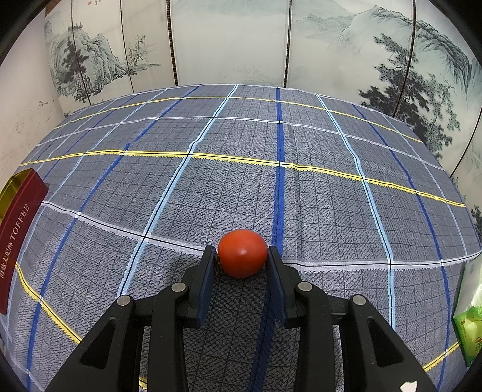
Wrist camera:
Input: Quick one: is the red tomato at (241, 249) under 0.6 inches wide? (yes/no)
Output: no
